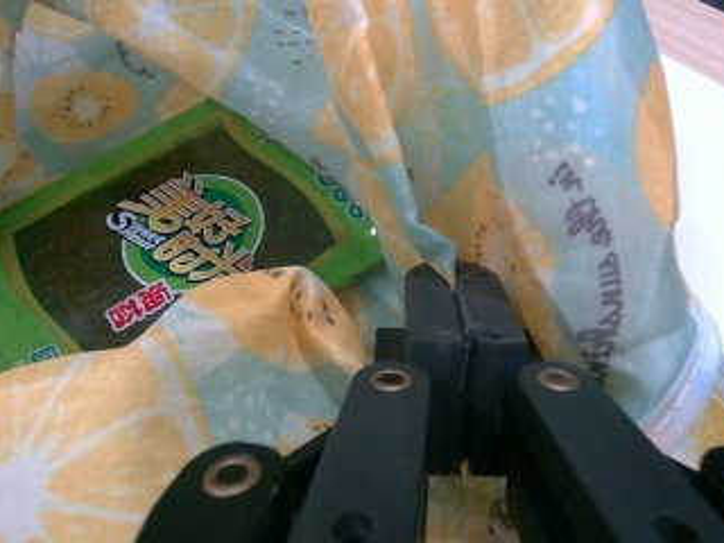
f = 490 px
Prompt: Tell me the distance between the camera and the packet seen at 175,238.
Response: 18.3 cm

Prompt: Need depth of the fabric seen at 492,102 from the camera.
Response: 7.5 cm

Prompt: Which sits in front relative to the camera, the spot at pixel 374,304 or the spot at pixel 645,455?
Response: the spot at pixel 645,455

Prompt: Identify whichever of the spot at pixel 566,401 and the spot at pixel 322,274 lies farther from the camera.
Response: the spot at pixel 322,274

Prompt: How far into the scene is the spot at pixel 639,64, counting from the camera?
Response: 7.1 cm

